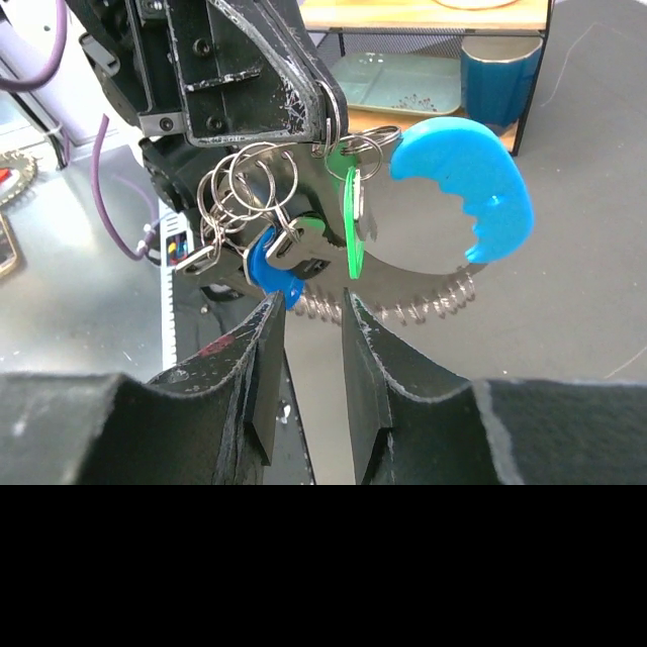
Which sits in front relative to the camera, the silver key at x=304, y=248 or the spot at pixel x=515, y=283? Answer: The silver key at x=304, y=248.
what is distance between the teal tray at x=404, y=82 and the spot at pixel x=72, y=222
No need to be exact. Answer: Around 54 centimeters.
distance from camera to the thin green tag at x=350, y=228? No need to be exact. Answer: Around 13 centimeters.
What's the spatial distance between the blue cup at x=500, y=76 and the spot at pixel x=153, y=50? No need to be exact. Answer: Around 39 centimeters.
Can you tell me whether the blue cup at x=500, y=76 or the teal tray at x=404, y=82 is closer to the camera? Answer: The blue cup.
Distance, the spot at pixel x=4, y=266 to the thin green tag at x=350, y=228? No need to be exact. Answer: Around 61 centimeters.
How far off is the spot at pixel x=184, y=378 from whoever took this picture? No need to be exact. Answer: Around 7 centimeters.
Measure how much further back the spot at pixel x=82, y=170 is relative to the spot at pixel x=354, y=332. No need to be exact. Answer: Around 55 centimeters.
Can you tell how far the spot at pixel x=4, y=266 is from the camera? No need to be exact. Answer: Around 54 centimeters.
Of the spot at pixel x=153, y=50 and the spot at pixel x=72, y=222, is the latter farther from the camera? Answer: Yes.
